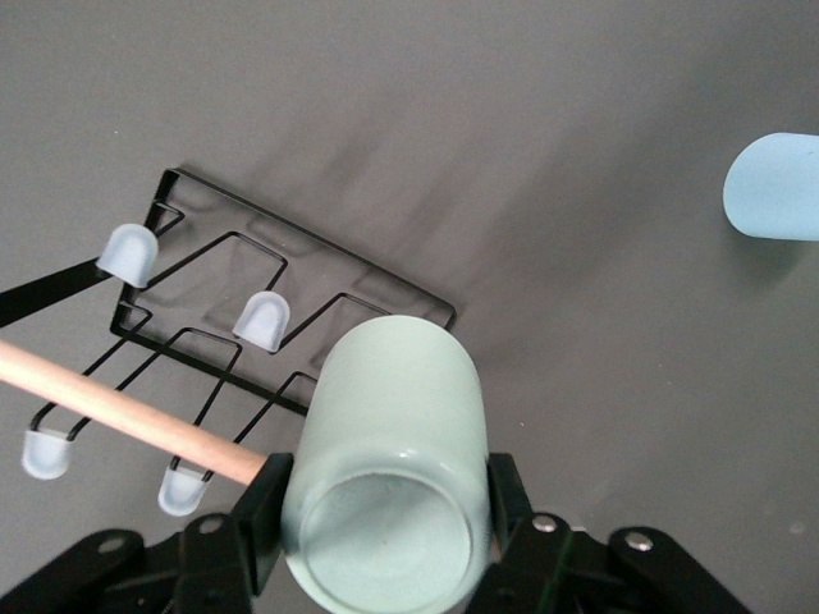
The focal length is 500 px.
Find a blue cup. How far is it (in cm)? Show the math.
Position in the image: (776, 187)
Edges: (770, 134), (770, 238)
Size in the image = 238 - 134 = 104 px
Real size ~ 7.4 cm
Depth = focal length * real size / size in the image = 500 * 7.4 / 104 = 35.6 cm
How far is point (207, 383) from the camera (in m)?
0.384
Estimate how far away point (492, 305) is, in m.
0.380
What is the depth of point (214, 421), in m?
0.393
